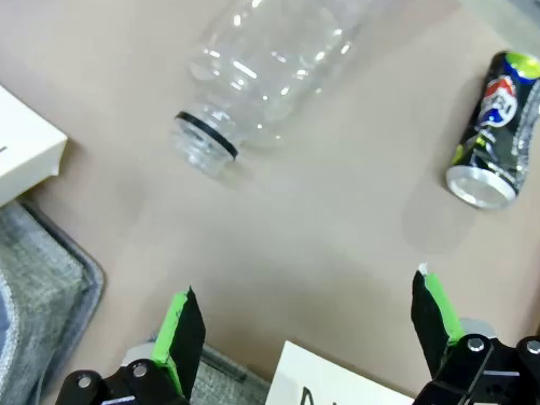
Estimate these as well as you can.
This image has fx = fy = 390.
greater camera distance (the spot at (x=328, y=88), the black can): spot at (x=328, y=88)
